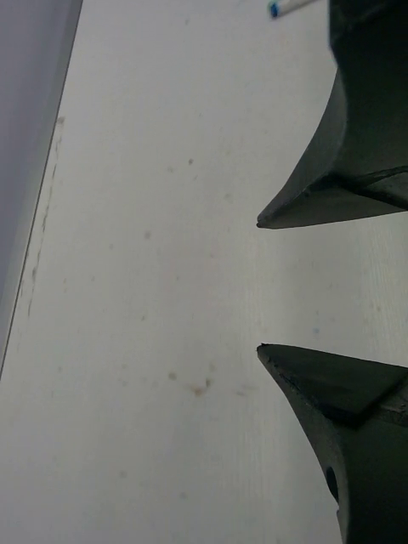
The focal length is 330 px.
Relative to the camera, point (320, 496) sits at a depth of eleven inches.
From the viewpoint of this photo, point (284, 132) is sixteen inches away.
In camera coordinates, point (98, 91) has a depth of nineteen inches.
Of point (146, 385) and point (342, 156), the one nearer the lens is point (342, 156).
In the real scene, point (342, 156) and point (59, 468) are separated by sixteen inches, point to point.
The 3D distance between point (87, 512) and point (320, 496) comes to nine inches.
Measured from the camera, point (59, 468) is thirteen inches away.
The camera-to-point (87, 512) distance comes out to twelve inches.
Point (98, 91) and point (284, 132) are eleven inches apart.
